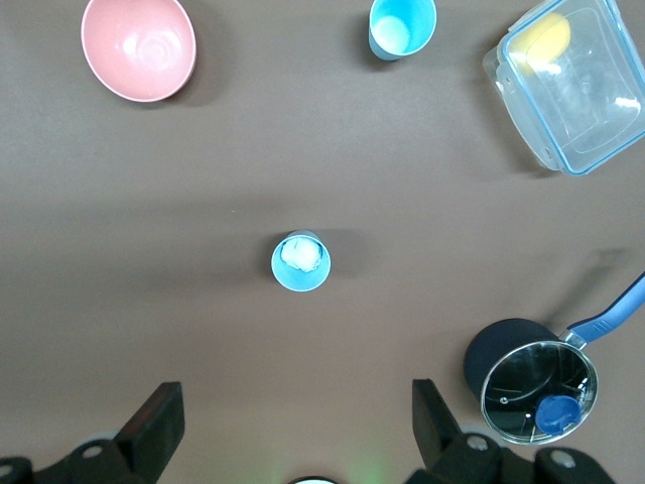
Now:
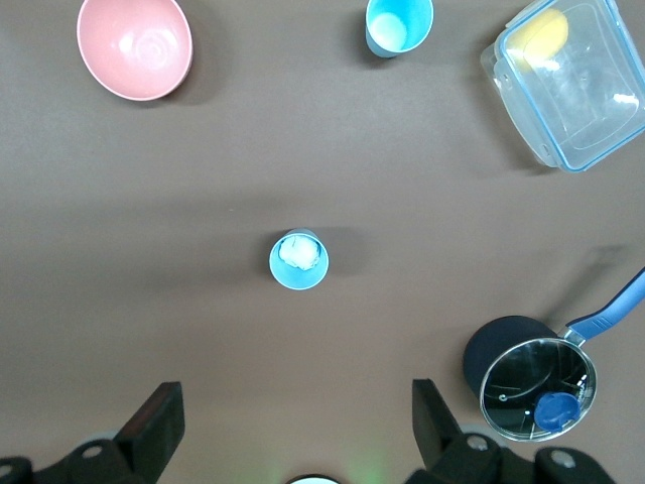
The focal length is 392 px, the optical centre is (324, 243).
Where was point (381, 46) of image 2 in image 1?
[384, 49]
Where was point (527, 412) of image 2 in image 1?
[528, 415]
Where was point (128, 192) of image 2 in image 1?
[130, 193]
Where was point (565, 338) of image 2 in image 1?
[566, 341]
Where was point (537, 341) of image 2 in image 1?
[538, 344]
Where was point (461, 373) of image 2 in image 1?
[462, 375]
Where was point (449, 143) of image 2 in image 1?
[452, 146]
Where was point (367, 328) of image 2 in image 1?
[368, 330]
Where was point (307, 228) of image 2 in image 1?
[309, 230]
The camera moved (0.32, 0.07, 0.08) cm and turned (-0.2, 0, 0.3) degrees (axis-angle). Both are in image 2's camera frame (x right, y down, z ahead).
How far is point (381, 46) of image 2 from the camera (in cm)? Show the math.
In image 1: (384, 49)
Lens distortion: small
With the camera's turn undone = (384, 49) rotated by (0.2, 0, -0.3) degrees = (383, 47)
Shift in x = 383 − 381 = 2 px, too small to triangulate
Estimated depth ≈ 47.9 cm
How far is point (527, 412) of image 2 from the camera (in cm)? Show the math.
In image 1: (528, 415)
Lens distortion: small
With the camera's turn undone = (528, 415) rotated by (0.2, 0, -0.3) degrees = (529, 412)
Shift in x = 529 − 527 = 2 px, too small to triangulate
Estimated depth ≈ 59.5 cm
